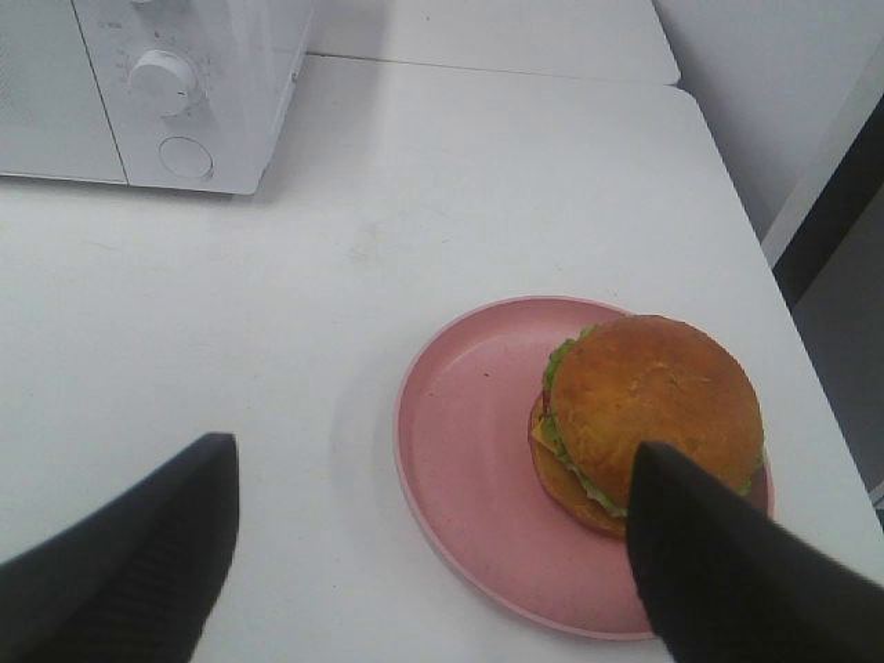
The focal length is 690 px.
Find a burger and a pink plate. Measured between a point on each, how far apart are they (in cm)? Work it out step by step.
Burger: at (649, 415), depth: about 30.8 cm
Pink plate: at (470, 455), depth: about 38.7 cm
Gap in the image plane: about 8.4 cm
Depth gap = 38.7 - 30.8 = 7.9 cm
Straight-line distance = sqrt(gap in the image plane^2 + depth gap^2) = sqrt(8.4^2 + 7.9^2) = 11.5 cm
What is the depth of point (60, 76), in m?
0.45
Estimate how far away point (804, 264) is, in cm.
64.2
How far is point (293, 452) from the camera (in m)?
0.39
